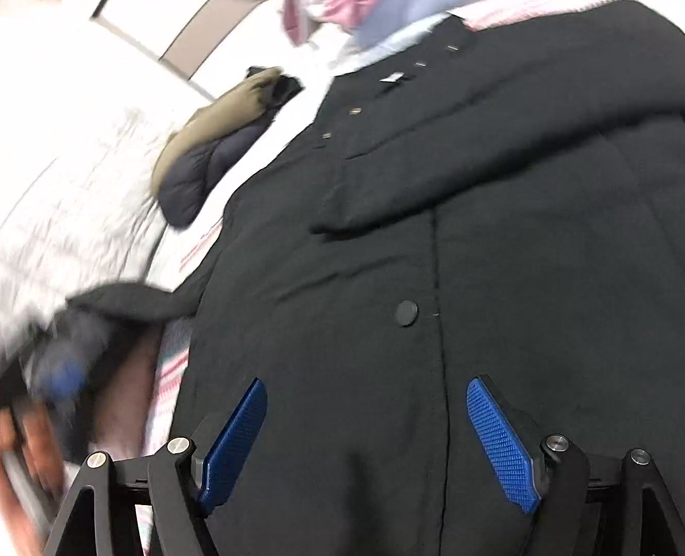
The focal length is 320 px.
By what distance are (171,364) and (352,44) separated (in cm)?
61.0

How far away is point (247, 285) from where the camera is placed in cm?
27.7

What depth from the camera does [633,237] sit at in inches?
3.26

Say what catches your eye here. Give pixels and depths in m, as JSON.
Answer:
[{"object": "round button", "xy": [407, 314], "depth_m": 0.150}, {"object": "large black coat", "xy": [547, 264], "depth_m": 0.109}]

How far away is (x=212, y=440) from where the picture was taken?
73 mm

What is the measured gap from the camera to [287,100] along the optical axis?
70.4cm

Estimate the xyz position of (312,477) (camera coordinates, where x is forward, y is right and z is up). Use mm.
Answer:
(141, -17, -103)

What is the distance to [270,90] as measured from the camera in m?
0.675

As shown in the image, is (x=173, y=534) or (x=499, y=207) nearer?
(x=173, y=534)

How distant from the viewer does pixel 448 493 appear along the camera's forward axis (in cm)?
9.7

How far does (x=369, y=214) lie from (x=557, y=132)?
0.411ft

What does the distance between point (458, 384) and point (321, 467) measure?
0.271 ft

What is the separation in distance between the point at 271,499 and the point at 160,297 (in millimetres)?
324

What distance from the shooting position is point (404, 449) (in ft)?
0.391

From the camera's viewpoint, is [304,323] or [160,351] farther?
[160,351]

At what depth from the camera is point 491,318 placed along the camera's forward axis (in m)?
0.119

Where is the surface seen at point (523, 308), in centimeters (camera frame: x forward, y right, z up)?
(10.9, 7.0, -1.2)

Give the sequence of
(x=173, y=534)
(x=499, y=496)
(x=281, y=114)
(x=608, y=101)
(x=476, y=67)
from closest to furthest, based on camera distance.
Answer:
1. (x=173, y=534)
2. (x=499, y=496)
3. (x=608, y=101)
4. (x=476, y=67)
5. (x=281, y=114)
